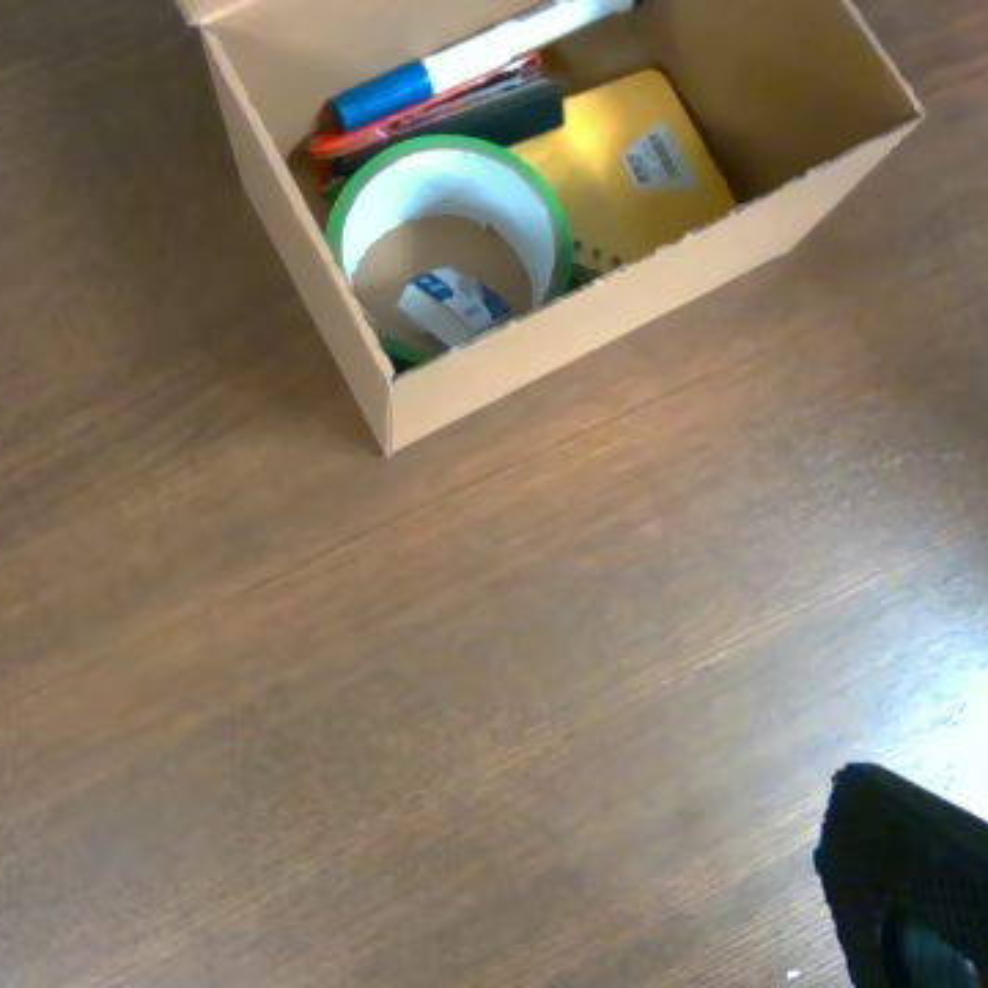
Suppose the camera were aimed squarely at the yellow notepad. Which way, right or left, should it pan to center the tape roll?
Left
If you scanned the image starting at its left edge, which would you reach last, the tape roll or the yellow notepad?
The yellow notepad
